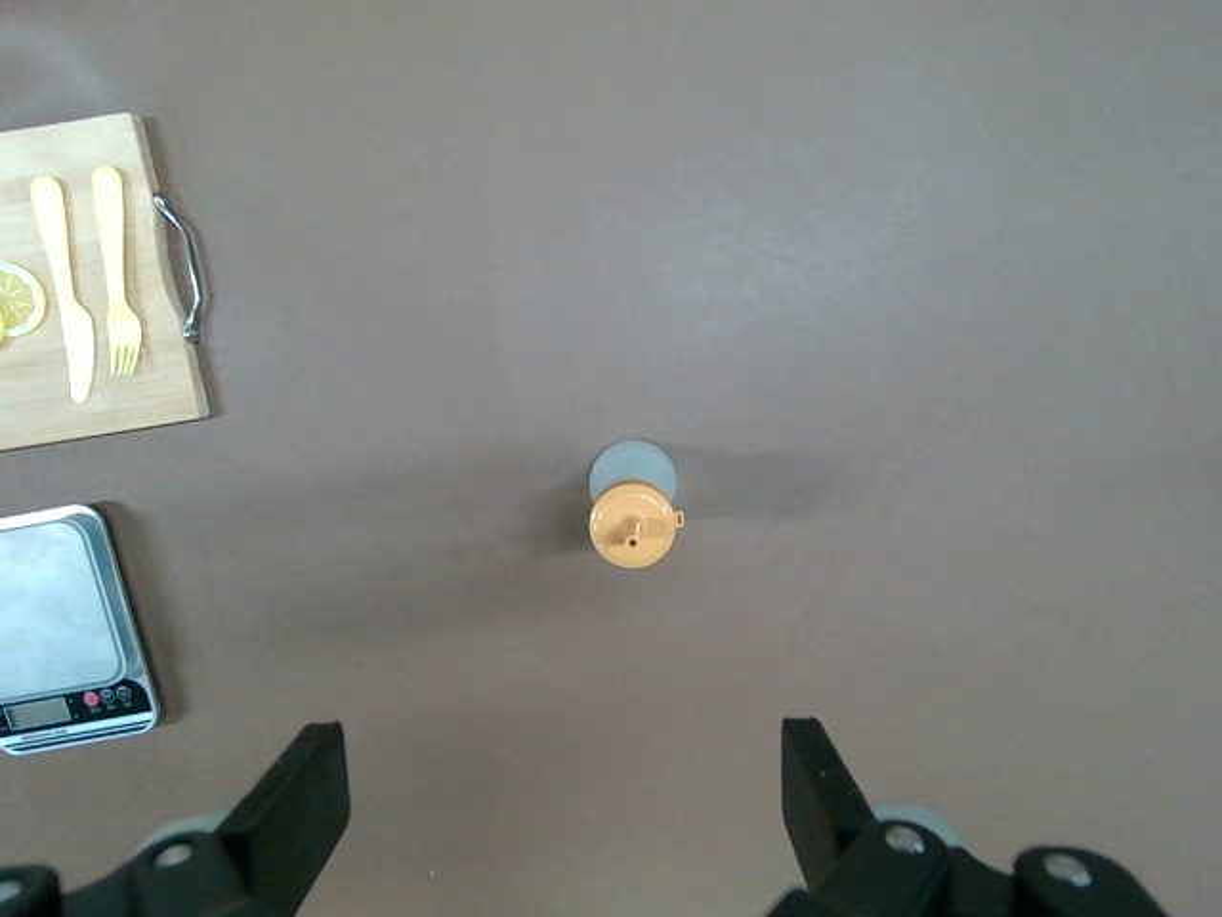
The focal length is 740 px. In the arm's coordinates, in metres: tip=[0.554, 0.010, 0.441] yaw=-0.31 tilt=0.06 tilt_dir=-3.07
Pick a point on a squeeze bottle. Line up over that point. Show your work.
Squeeze bottle: at (638, 518)
Going straight down, the gripper lands at: (620, 492)
Offset right in the picture ≈ 0.012 m
Offset up in the picture ≈ -0.015 m
Picture right, in the arm's axes = (cos(yaw), sin(yaw)) = (cos(-0.31), sin(-0.31)) = (0.952, -0.305)
Picture up, in the arm's axes = (-sin(yaw), cos(yaw)) = (0.305, 0.952)
Move = offset right × picture right + offset up × picture up = 0.012 × (0.952, -0.305) + (-0.015) × (0.305, 0.952) = (0.007, -0.018) m
New position = tip + move = (0.554, 0.010) + (0.007, -0.018) = (0.561, -0.008) m
Distance to move = √(0.007² + (-0.018)²) = 0.019 m
Lined up already (within 0.02 m)? 0.019 < 0.02, so yes
